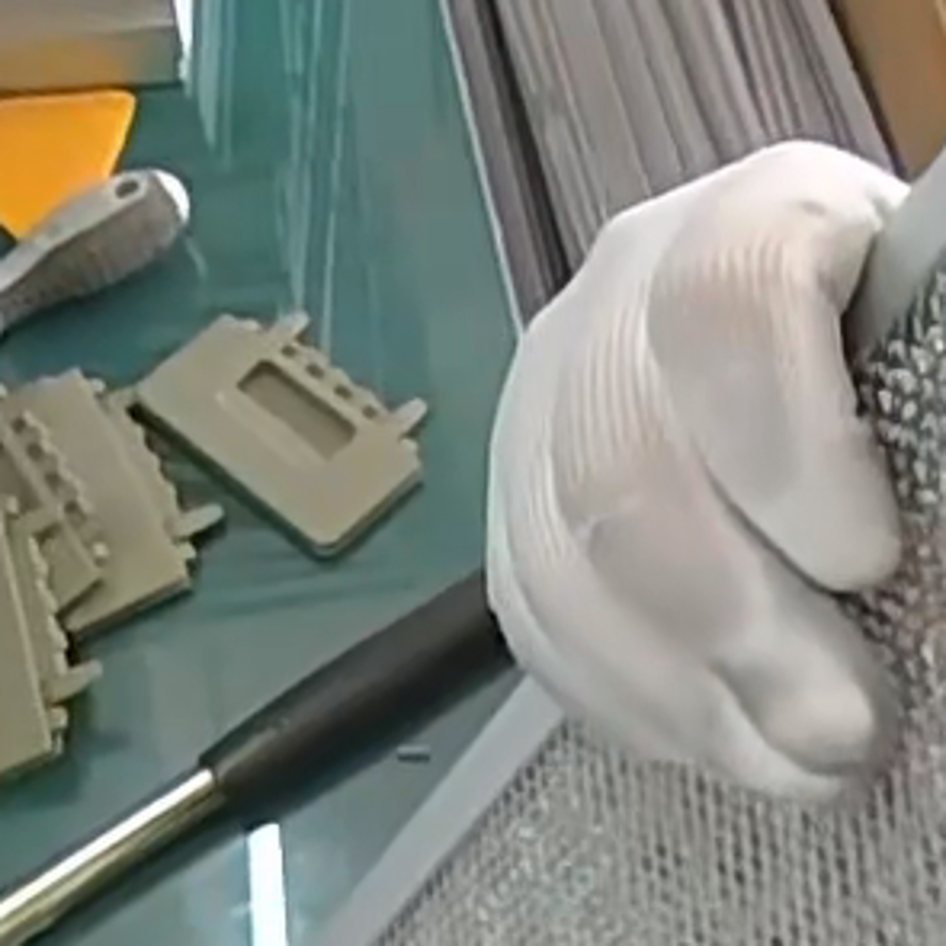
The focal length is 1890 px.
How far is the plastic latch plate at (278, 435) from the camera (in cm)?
57.5
